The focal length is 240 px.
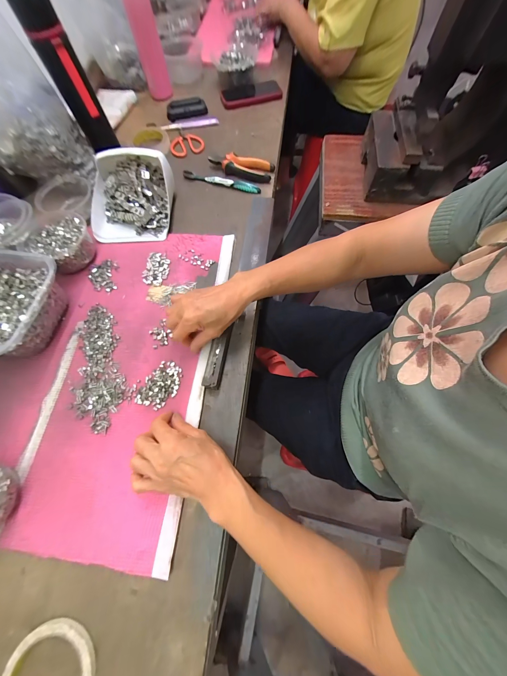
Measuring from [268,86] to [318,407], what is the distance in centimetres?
90.3

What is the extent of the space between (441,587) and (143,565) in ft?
0.991

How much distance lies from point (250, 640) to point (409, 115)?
1.345 metres

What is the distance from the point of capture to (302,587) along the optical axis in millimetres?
240

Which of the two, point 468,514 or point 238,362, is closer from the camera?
point 468,514

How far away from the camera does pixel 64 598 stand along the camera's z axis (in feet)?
0.959

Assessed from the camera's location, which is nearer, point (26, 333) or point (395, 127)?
point (26, 333)

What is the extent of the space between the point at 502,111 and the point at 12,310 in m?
0.906

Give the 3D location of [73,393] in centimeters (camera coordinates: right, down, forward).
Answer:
(-27.6, 8.4, 37.5)

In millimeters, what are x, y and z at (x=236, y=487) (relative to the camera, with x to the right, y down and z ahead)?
(-19, 167, 273)

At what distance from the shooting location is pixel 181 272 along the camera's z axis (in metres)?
0.457

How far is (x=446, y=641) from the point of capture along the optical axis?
0.179m

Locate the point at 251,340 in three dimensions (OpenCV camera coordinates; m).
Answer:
(-0.004, 0.004, 0.413)

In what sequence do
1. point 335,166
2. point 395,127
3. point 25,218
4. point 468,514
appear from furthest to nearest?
1. point 335,166
2. point 395,127
3. point 25,218
4. point 468,514

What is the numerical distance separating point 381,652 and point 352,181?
0.783 m

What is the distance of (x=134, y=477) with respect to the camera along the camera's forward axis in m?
0.288

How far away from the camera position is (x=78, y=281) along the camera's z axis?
45.7 centimetres

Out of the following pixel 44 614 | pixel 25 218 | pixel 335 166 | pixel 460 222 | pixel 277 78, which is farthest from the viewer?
pixel 277 78

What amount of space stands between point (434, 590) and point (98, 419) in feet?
1.351

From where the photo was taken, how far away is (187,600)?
0.288 meters

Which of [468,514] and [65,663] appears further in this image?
[65,663]

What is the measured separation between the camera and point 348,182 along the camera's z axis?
1.969 feet

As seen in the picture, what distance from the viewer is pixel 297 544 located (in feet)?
0.836
